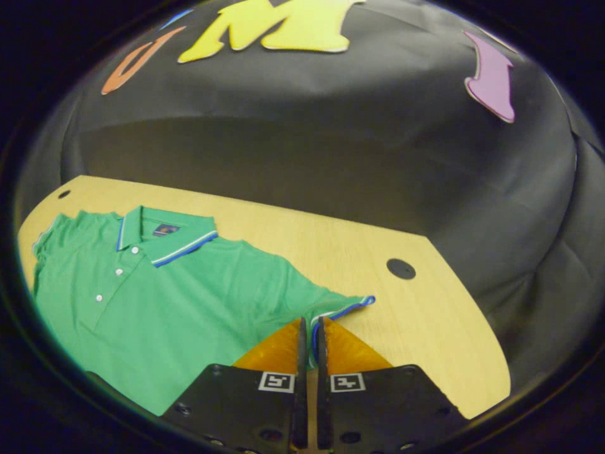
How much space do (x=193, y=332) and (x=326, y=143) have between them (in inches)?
12.95

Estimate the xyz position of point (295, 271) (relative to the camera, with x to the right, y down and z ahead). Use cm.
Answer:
(-0.9, 6.3, 24.7)

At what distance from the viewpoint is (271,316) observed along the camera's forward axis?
0.175 m

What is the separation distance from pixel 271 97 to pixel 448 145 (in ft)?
0.995

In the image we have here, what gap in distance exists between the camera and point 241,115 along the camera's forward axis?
266 millimetres

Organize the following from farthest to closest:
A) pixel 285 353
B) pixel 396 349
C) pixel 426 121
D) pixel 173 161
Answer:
pixel 173 161 → pixel 426 121 → pixel 396 349 → pixel 285 353

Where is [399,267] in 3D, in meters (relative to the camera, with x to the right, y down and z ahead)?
(0.160, 0.076, 0.298)

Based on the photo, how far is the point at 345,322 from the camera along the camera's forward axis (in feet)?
0.634

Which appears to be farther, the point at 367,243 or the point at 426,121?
the point at 367,243

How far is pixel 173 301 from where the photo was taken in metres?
0.158

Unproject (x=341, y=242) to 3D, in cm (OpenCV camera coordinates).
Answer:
(6.5, 2.9, 33.4)

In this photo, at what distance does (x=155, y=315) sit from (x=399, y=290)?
30.2cm

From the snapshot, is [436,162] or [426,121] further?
[436,162]

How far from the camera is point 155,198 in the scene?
13.17 inches

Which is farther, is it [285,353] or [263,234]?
[263,234]

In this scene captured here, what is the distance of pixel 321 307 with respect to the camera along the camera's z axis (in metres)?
0.185

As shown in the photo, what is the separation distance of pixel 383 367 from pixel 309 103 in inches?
13.32

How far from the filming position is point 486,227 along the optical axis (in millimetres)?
307

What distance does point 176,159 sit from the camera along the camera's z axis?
32.7 cm

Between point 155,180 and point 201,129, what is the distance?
0.202 metres

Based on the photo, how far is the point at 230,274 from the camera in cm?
21.3

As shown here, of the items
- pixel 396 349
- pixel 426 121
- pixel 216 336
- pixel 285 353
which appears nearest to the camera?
pixel 285 353

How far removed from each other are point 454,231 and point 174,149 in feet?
2.041
